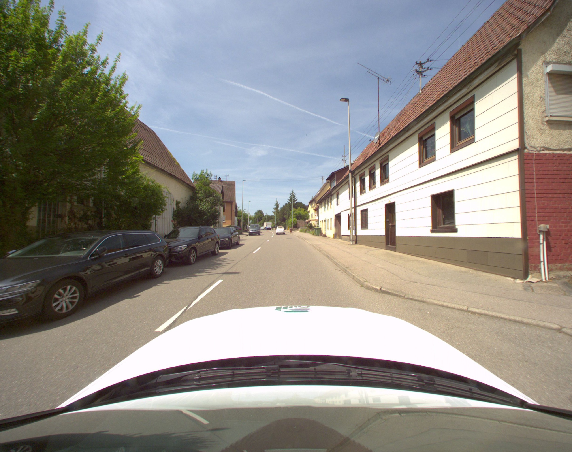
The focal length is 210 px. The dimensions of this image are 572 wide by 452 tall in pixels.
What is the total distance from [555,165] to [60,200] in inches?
516

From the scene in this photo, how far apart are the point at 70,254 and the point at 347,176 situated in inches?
585

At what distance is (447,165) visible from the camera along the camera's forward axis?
693 centimetres

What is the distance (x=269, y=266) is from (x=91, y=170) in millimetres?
6198

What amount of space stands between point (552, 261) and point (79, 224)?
1588cm

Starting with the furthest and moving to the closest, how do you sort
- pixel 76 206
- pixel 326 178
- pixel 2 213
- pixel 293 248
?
pixel 326 178 → pixel 293 248 → pixel 76 206 → pixel 2 213

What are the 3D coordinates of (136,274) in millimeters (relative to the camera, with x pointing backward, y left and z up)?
(-5554, 3982, -1269)

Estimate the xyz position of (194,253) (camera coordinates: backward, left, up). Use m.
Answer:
(-8.93, 3.98, -1.16)

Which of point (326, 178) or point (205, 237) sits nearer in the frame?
point (205, 237)

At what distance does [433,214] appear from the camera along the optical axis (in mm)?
7534

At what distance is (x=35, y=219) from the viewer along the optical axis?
21.6 ft

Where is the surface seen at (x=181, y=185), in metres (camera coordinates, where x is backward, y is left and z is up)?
(-19.34, 9.78, 3.46)

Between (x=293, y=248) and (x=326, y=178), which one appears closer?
(x=293, y=248)

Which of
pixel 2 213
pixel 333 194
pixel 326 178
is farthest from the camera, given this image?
pixel 326 178

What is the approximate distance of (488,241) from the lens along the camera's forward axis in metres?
5.50

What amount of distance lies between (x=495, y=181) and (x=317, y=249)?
9459mm

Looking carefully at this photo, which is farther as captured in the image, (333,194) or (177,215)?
(333,194)

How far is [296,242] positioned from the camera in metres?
19.8

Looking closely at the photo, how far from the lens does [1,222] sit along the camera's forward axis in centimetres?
612

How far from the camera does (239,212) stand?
74.8 meters

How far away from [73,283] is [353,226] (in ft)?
47.2

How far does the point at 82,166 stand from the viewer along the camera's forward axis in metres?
6.08

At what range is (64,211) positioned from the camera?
8.92 metres
